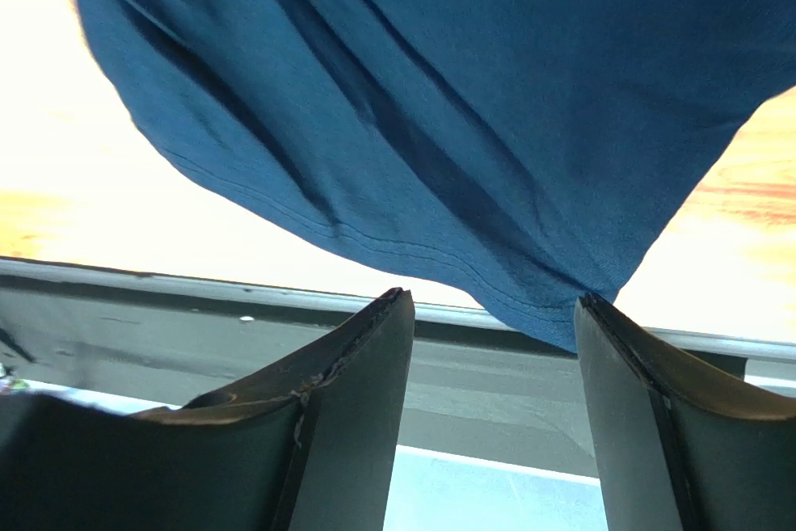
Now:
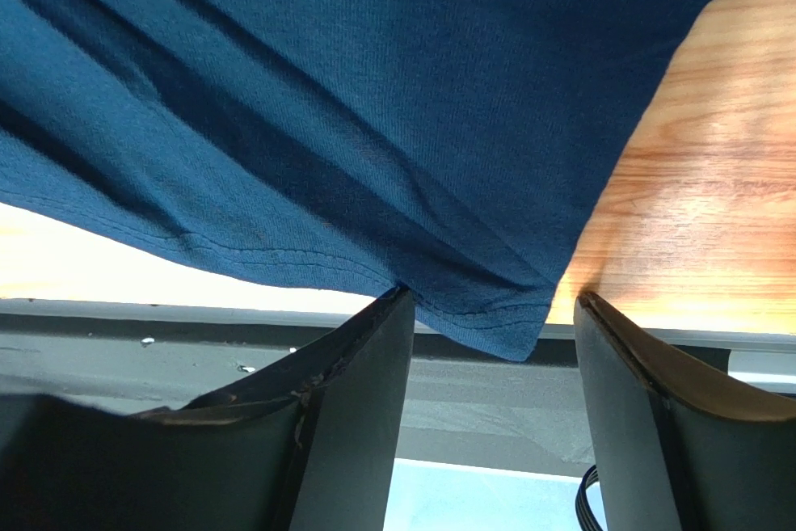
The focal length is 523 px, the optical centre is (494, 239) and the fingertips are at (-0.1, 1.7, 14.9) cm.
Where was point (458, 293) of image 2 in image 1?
[544, 289]
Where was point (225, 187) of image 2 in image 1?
[389, 190]
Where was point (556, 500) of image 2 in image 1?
[574, 505]
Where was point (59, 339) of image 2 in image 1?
[165, 312]
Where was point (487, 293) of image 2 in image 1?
[566, 292]
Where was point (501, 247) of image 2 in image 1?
[585, 256]
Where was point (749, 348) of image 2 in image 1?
[764, 357]
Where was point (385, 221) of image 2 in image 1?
[502, 227]
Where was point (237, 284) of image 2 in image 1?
[361, 269]
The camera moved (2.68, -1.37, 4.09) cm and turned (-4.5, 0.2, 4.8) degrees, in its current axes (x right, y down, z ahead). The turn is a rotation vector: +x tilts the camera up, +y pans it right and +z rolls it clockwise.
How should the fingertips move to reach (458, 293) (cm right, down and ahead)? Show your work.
Same point in image 1: (544, 289)
Lens distortion: small
Without the rotation = (544, 289) rotated by (4.5, -0.2, -4.8) degrees = (544, 244)
Parallax in x = 544 − 458 = 86 px
Pixels from centre = 544 − 494 = 50 px
Depth = (focal length × move right − pixels from centre × move ahead) / parallax = (523 × 2.68 − 50 × 4.09) / 86 = (1401.64 − 204.5) / 86 = 1197.14 / 86 = 13.9 cm
Right of the camera = (x − centre x) × depth / focal length = (458 − 494) × 13.9 / 523 = -1.0 cm
Down from the camera = (y − centre y) × depth / focal length = (293 − 239) × 13.9 / 523 = 1.4 cm
From the fingertips = (right, down, depth) − fingertips = (-1.0, 1.4, 13.9) − (-0.1, 1.7, 14.9) = (-0.9, -0.3, -1.0) cm
Would closing now pinch that exact spot? yes
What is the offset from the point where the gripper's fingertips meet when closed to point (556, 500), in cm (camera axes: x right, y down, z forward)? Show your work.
Same point in image 1: (574, 505)
Lens distortion: small
Without the rotation = (574, 505) rotated by (4.5, -0.2, -4.8) degrees = (589, 448)
Parallax in y = 448 − 500 = -52 px
Pixels from centre = 448 − 239 = 209 px
Depth = (focal length × move down − pixels from centre × move ahead) / parallax = (523 × (-1.37) − 209 × 4.09) / (-52) = (-716.51 − 854.81) / (-52) = -1571.32 / (-52) = 30.2 cm
Right of the camera = (x − centre x) × depth / focal length = (556 − 494) × 30.2 / 523 = 3.6 cm
Down from the camera = (y − centre y) × depth / focal length = (500 − 239) × 30.2 / 523 = 15.1 cm
From the fingertips = (right, down, depth) − fingertips = (3.6, 15.1, 30.2) − (-0.1, 1.7, 14.9) = (3.7, 13.4, 15.3) cm
Would closing now pinch that exact spot? no
